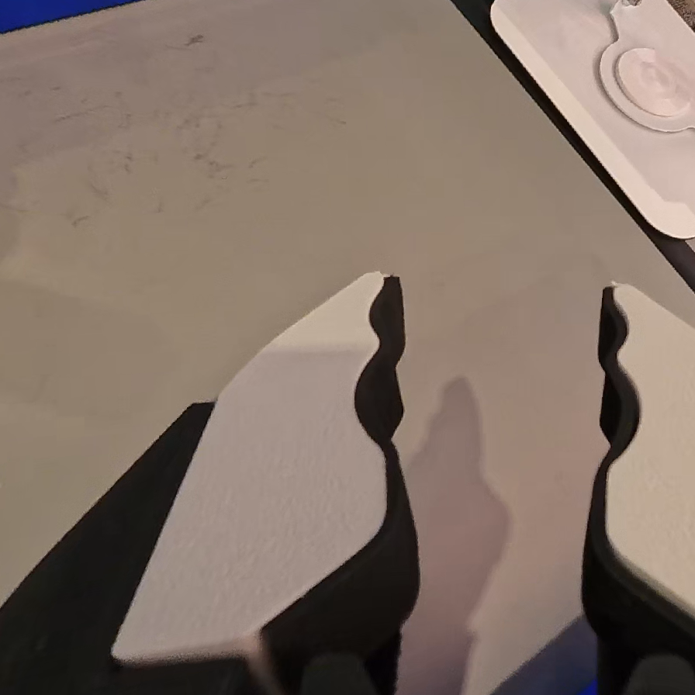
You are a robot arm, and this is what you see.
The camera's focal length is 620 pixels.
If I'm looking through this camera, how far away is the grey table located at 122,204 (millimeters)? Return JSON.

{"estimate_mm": 355}

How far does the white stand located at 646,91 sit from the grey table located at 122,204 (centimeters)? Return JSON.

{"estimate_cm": 34.5}

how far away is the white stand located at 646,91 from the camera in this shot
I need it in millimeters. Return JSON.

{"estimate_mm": 408}

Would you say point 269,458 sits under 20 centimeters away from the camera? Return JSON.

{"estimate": true}

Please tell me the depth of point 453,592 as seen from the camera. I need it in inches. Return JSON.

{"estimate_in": 11.5}

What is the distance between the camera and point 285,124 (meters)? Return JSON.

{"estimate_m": 0.382}

